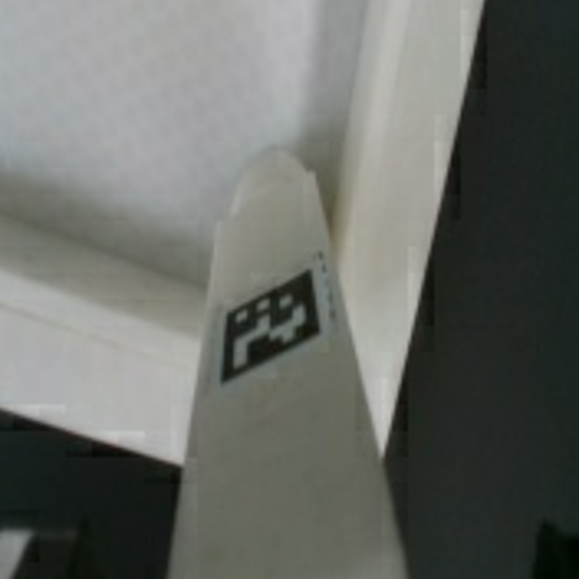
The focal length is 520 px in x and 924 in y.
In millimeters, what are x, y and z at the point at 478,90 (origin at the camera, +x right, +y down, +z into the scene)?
(66, -39, 182)

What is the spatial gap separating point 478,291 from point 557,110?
0.044 m

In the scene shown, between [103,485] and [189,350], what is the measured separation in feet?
0.211

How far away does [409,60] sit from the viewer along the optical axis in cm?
15.1

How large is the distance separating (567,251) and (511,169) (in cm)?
3.1

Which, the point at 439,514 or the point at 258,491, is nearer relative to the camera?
the point at 258,491

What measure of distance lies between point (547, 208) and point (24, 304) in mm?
181

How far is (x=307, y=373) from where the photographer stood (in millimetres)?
90

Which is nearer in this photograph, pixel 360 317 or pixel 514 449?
pixel 360 317

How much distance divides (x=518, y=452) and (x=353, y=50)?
0.117m

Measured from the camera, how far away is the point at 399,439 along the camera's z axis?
209mm

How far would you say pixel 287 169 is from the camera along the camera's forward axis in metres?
0.175

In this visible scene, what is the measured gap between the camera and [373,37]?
157 millimetres

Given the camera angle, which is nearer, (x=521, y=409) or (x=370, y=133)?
(x=370, y=133)

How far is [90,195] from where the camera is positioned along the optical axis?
0.177m

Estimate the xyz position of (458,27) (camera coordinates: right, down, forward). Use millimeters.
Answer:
(48, -42, 149)

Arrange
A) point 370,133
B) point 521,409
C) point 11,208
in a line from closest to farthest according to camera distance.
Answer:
point 370,133 < point 11,208 < point 521,409

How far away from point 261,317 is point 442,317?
0.112 meters

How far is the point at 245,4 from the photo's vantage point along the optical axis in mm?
168

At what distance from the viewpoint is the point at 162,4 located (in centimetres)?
16.7

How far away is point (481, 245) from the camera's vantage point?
194 mm

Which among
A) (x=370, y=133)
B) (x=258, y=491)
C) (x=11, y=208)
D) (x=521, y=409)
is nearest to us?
(x=258, y=491)

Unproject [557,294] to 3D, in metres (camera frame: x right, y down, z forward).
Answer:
(0.102, 0.001, 0.201)
